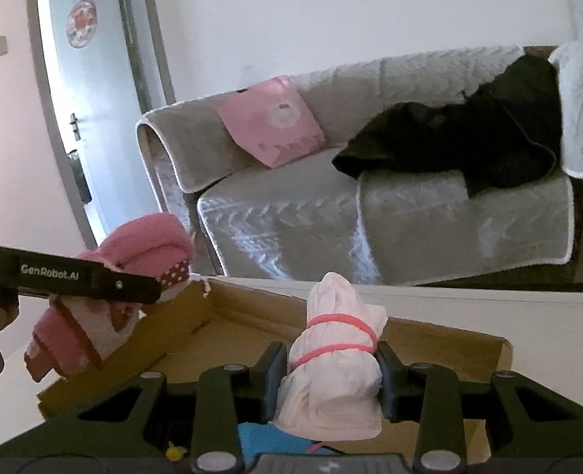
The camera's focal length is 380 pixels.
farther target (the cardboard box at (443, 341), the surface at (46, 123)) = surface at (46, 123)
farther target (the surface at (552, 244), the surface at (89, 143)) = surface at (89, 143)
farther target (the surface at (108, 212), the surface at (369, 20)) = surface at (108, 212)
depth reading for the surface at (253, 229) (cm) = 124
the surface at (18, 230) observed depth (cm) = 123
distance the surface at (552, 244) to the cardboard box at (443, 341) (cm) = 79
